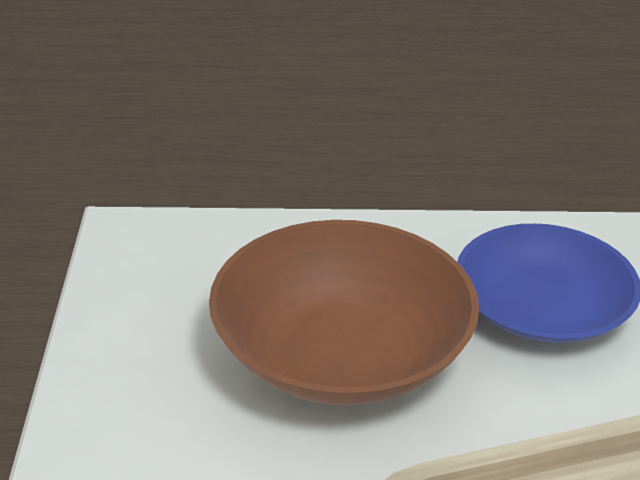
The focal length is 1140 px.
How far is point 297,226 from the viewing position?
0.518m

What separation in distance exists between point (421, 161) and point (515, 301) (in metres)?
1.271

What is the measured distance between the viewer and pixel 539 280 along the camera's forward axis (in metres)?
0.534

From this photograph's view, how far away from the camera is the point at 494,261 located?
53.9cm

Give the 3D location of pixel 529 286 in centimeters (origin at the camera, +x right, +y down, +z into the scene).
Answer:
(9.8, 2.2, 53.0)

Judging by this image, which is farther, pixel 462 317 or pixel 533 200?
pixel 533 200

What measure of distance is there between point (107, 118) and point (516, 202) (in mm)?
682

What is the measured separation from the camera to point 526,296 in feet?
1.719

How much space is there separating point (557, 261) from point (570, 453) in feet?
0.420

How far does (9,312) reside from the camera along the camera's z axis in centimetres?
147.5

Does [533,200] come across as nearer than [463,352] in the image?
No

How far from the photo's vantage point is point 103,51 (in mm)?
2060

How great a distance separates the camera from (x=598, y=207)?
1687 millimetres

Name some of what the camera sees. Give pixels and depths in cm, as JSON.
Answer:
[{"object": "bowl", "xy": [343, 310], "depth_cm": 51.4}]

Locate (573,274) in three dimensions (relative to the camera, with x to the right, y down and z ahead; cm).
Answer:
(12.0, 1.6, 53.7)

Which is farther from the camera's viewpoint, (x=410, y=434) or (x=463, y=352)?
(x=463, y=352)

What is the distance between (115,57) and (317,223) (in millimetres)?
1598

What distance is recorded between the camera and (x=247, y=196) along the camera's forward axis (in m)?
1.696
